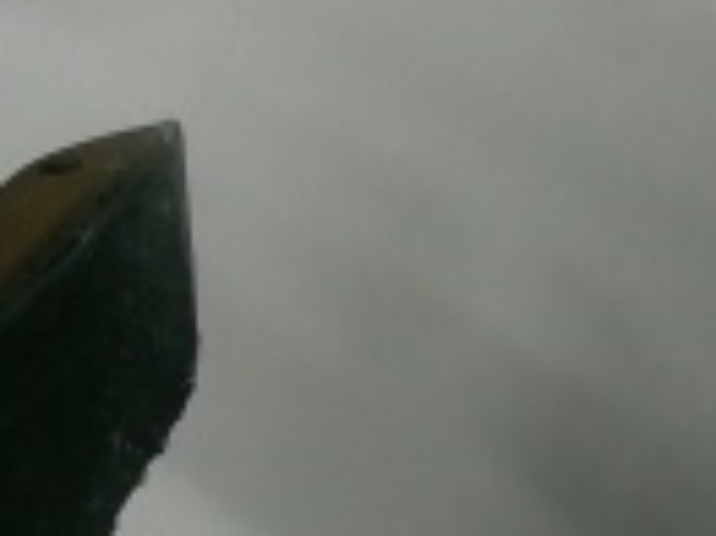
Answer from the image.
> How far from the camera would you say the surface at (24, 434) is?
7.5 centimeters
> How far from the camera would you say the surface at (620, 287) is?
16.1 centimeters
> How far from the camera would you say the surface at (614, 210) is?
16.4 centimeters
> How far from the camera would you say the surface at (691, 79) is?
16.6 centimeters
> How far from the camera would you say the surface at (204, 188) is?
17.1 centimeters
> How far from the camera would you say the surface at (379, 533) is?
15.8 centimeters
